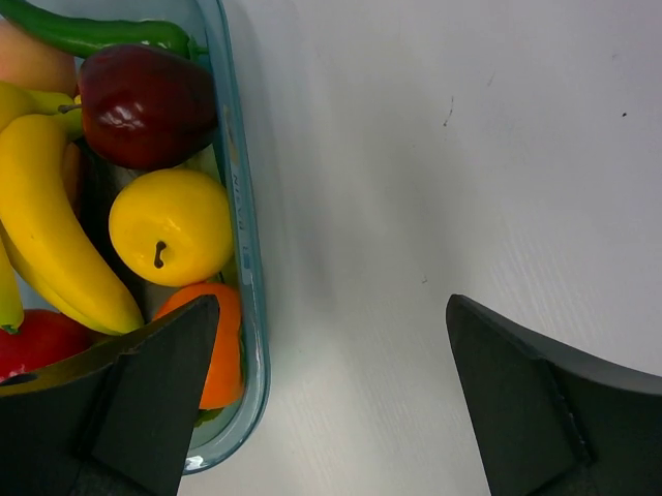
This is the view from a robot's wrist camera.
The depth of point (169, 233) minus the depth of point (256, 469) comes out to -115 mm.
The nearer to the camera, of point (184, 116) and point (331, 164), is point (184, 116).
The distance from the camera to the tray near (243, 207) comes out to 256 mm.
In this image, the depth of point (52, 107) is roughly 271 mm.
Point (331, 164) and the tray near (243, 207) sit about 100 mm from each other.
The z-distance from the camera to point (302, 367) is 338 mm.
